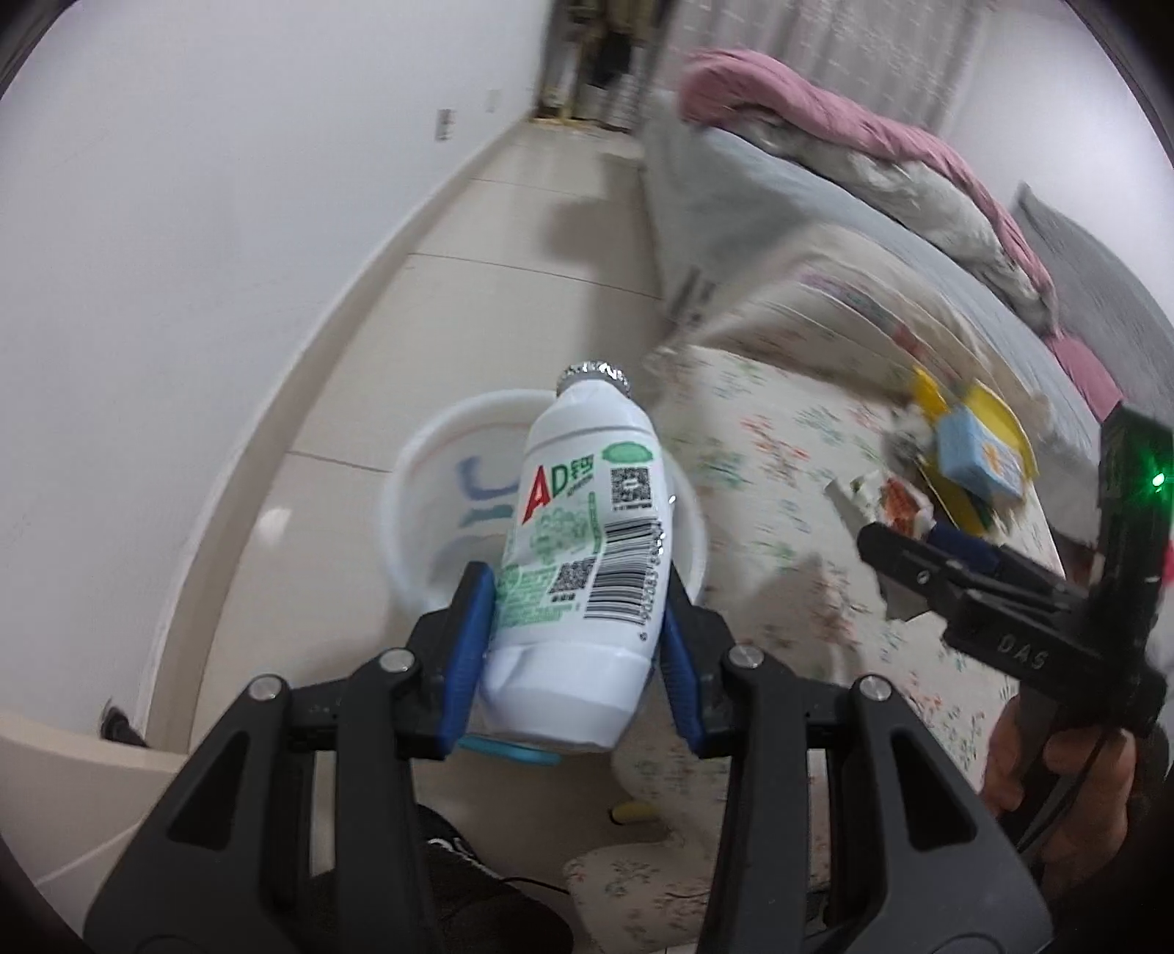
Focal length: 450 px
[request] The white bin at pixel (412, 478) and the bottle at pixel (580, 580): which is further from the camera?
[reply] The white bin.
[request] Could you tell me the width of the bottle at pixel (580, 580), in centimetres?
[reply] Close to 4.1 cm.
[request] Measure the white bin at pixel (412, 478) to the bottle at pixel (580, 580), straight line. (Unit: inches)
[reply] Somewhere around 7.1 in.
